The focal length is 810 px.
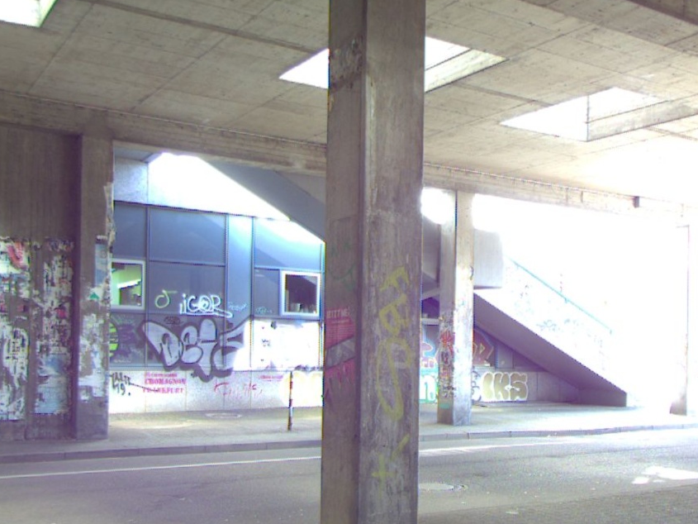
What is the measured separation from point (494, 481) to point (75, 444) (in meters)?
5.94

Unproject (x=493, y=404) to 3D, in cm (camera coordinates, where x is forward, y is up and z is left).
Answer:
(1852, -316, -334)

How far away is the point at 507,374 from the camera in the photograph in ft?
69.9

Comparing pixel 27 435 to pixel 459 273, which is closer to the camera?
pixel 27 435

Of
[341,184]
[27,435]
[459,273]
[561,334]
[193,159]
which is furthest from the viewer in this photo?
[561,334]

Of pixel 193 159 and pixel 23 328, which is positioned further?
pixel 193 159

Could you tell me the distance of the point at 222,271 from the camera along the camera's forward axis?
17405 mm

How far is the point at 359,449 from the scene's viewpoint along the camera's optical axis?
5142mm

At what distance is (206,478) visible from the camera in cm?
884

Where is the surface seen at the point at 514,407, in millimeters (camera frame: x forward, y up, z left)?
(18032, -3155, -3727)

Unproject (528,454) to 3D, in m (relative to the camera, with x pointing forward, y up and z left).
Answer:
(11.26, -2.60, -2.53)

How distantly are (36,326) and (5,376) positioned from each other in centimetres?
83

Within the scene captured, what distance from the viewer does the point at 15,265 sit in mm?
12044

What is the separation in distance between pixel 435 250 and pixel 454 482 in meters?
8.28

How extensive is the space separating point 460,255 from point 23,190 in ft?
26.4

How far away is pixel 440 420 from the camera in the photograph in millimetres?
15295

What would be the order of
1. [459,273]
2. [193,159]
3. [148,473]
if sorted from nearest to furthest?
[148,473] < [459,273] < [193,159]

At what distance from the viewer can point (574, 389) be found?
22263mm

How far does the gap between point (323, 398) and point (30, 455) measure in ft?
22.5

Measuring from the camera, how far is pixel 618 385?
68.5ft

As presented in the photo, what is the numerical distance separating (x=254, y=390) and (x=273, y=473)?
850 centimetres

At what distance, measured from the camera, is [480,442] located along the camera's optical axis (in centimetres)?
1256

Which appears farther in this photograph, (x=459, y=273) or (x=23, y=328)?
(x=459, y=273)
